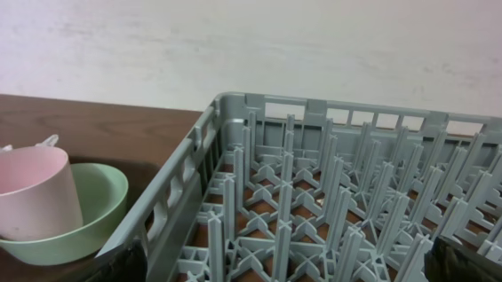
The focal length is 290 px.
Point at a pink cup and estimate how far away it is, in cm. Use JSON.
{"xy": [40, 208], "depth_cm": 23.8}
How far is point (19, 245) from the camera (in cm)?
23.8
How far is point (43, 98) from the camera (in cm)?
61.6
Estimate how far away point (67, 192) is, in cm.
25.7
